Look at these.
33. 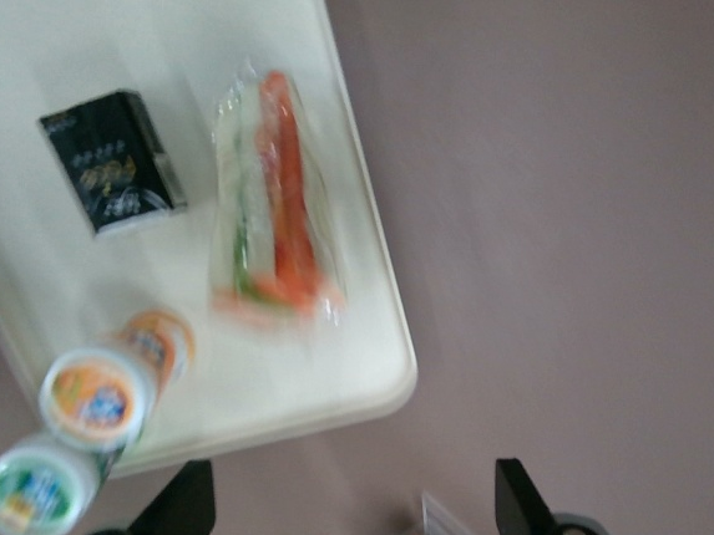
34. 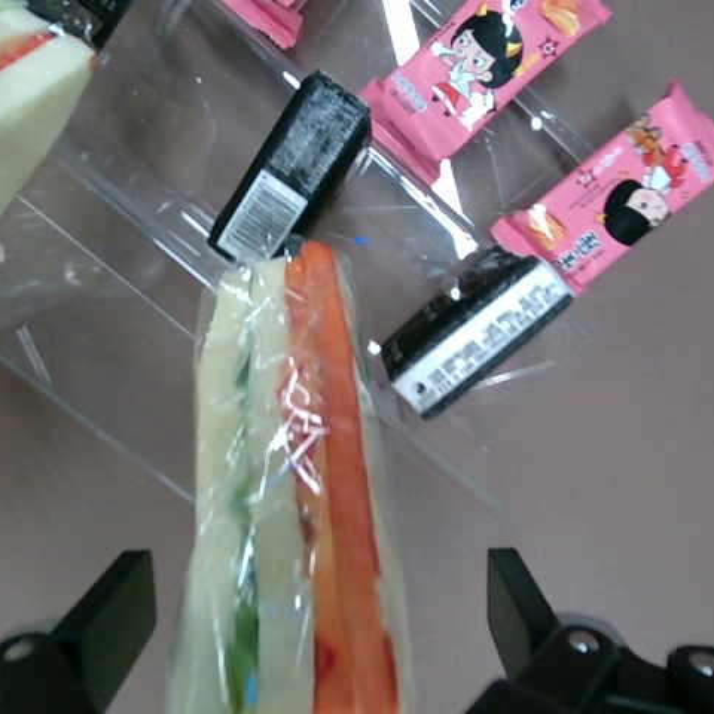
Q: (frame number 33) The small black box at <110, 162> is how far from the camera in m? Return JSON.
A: {"result_m": 0.275}
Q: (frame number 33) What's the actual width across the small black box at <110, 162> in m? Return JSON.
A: {"result_m": 0.055}
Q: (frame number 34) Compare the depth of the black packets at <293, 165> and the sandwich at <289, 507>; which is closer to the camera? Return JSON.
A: {"result": "sandwich"}
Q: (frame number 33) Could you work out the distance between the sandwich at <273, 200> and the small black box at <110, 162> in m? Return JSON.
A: {"result_m": 0.103}
